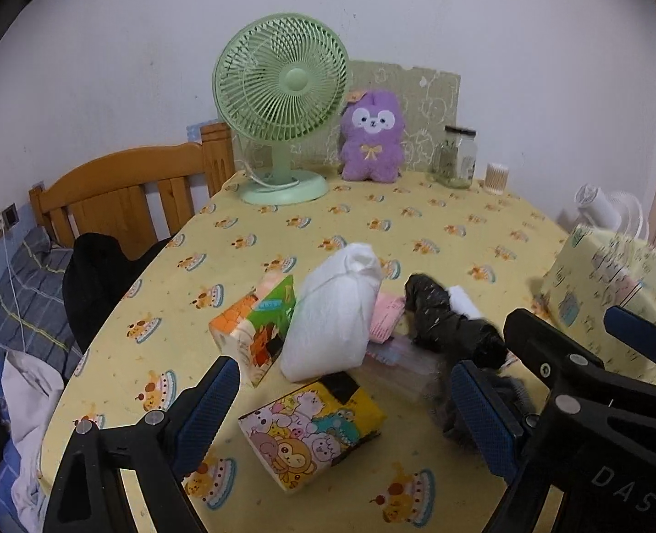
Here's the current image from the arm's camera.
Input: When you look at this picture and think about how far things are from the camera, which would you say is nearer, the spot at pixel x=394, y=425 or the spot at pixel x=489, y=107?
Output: the spot at pixel x=394, y=425
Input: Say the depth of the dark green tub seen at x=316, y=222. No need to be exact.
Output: There isn't a dark green tub in this view.
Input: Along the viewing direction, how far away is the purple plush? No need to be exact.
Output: 54 centimeters
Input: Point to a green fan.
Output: x=282, y=99
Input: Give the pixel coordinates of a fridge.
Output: I don't see the fridge anywhere in the frame.
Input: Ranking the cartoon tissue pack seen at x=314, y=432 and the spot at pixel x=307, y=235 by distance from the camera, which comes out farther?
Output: the spot at pixel x=307, y=235
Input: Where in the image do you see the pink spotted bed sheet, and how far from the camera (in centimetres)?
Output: I can't see the pink spotted bed sheet here.
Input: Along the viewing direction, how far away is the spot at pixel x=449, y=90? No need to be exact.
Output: 55 centimeters
